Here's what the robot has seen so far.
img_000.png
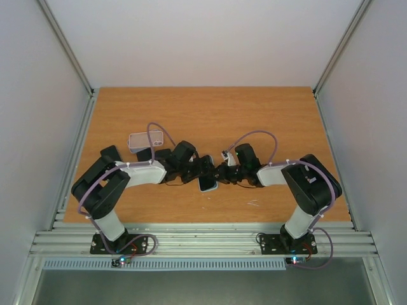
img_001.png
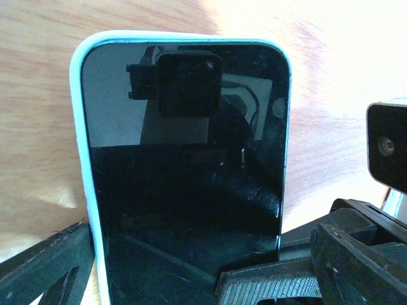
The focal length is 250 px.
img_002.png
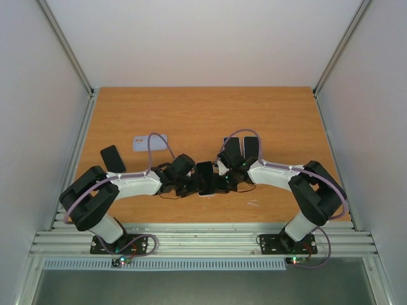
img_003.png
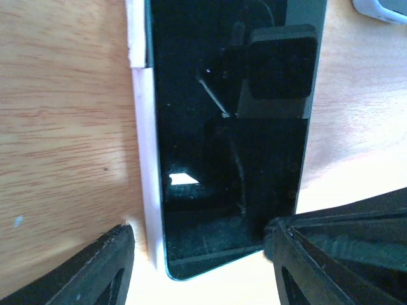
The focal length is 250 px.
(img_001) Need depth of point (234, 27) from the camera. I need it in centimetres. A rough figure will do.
13 cm

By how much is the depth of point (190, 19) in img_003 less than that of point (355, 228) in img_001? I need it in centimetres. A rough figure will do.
4 cm

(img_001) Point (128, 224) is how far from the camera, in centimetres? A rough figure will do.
9 cm

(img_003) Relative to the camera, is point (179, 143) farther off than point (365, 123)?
no

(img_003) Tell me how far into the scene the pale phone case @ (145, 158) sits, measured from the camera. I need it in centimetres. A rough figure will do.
8 cm

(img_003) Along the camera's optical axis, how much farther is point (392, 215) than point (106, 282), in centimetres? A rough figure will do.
2 cm

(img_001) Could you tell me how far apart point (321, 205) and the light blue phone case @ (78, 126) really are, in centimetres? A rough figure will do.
23 cm

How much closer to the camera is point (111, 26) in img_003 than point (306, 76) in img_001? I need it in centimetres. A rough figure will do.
10 cm

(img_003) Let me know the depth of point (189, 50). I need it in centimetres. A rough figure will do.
8 cm

